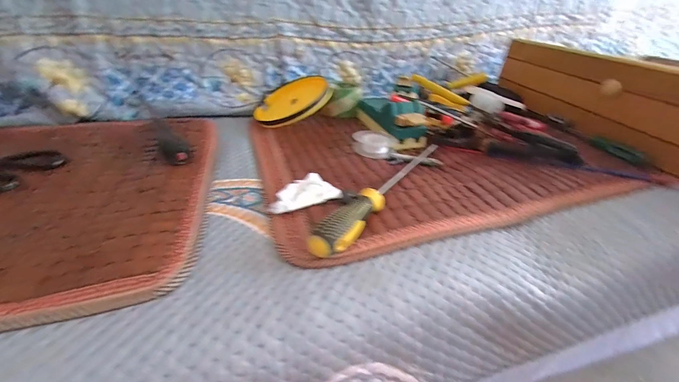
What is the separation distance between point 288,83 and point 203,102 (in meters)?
0.180

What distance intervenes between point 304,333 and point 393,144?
0.325m

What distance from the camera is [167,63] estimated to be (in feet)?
1.865

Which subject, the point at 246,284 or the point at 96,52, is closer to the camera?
the point at 246,284

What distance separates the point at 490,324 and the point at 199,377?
23.9 cm

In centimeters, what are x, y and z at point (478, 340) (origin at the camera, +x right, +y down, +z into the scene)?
(12.8, 13.8, 26.5)

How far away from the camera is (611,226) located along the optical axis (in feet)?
1.038

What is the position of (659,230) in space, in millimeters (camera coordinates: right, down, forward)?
(360, 44, 323)

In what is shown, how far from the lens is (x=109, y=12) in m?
0.518

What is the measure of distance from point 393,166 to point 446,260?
0.174 metres

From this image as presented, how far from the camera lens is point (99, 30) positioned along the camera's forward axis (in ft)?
1.765

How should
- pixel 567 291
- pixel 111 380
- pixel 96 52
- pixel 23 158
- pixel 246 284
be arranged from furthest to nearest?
1. pixel 96 52
2. pixel 23 158
3. pixel 567 291
4. pixel 246 284
5. pixel 111 380

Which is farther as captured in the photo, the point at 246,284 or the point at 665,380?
the point at 665,380

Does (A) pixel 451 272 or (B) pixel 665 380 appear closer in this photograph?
(A) pixel 451 272

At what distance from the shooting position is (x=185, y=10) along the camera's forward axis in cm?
52.4

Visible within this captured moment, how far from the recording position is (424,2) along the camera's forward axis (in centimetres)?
63.7

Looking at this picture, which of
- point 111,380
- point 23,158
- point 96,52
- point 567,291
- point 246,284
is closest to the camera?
point 111,380

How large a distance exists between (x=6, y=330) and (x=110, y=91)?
0.539m

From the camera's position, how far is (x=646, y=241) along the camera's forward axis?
1.017ft

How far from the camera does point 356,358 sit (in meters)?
0.219

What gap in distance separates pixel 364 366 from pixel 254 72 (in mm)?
579

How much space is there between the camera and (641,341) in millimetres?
367

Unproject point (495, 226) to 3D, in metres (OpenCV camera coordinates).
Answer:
(0.169, 0.038, 0.311)
